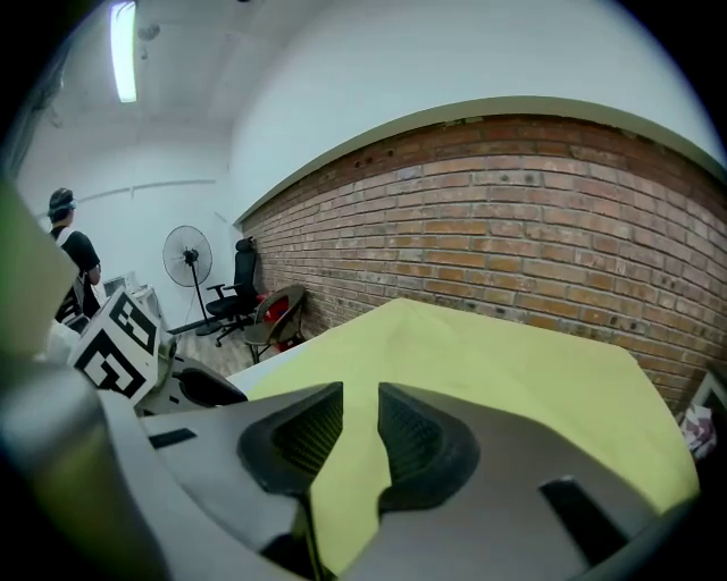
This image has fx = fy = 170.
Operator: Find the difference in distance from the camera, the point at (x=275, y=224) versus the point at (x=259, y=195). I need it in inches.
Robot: 8.4 in
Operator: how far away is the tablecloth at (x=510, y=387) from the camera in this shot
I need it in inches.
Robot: 8.4 in
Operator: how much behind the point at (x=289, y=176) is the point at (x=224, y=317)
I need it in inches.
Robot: 24.3 in
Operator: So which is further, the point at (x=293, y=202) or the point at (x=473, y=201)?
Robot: the point at (x=293, y=202)
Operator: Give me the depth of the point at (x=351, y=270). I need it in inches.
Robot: 36.8 in
